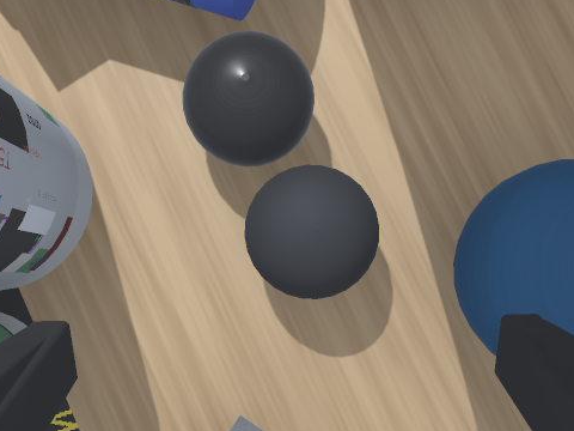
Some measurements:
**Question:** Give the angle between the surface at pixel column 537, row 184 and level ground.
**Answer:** Approx. 62 degrees.

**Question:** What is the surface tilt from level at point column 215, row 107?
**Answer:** Approx. 35 degrees.

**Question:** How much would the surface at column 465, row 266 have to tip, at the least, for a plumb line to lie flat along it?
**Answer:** Approx. 7 degrees.

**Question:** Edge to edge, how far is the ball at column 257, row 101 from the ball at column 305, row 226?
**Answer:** Approx. 0.5 cm.

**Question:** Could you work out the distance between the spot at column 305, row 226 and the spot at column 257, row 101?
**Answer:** Approx. 3.9 cm.

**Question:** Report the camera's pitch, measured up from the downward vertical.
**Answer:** Approx. 7 degrees.

